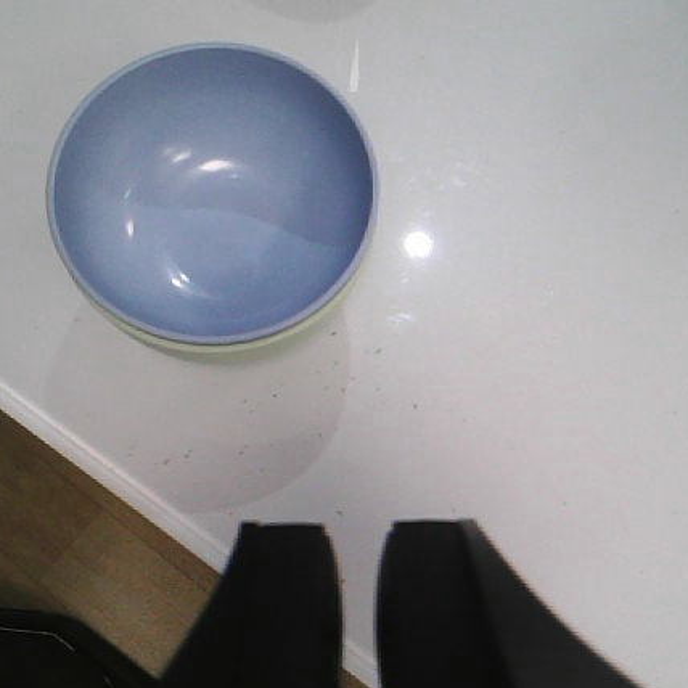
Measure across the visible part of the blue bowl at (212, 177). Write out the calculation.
Actual span: about 13.2 cm
Edge pixels: (49, 196), (373, 196)
Span in the image = 373 - 49 = 324 px
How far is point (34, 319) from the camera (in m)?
0.379
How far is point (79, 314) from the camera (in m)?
0.381
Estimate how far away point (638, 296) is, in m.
0.395
